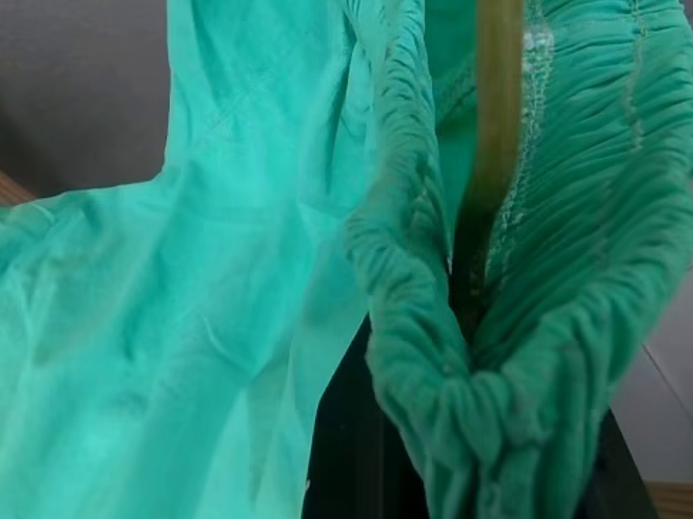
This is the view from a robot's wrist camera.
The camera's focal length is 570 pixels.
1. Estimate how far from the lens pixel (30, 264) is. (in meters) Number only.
0.240
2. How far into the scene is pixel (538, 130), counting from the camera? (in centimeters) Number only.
8.7
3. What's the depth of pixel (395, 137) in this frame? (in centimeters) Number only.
7.2
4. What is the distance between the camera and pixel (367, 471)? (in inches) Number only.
2.4
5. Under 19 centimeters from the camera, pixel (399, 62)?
Yes.
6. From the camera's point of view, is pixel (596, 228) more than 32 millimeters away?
Yes.
